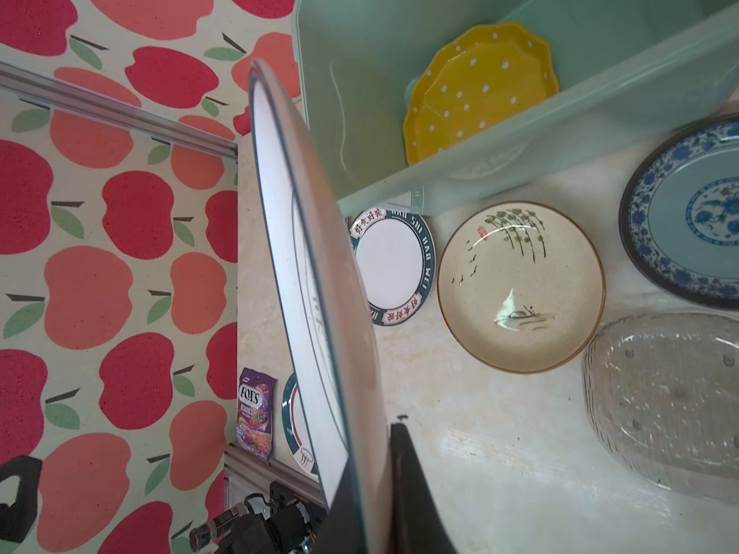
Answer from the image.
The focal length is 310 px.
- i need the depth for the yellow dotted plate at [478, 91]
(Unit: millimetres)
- about 375 millimetres
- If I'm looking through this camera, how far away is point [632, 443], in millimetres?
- about 294 millimetres
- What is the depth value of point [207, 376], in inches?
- about 31.5 inches
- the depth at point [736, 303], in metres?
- about 0.243 metres
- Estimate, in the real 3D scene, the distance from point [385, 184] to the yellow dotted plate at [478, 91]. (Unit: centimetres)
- about 23.1 centimetres
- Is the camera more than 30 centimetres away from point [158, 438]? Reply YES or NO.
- YES
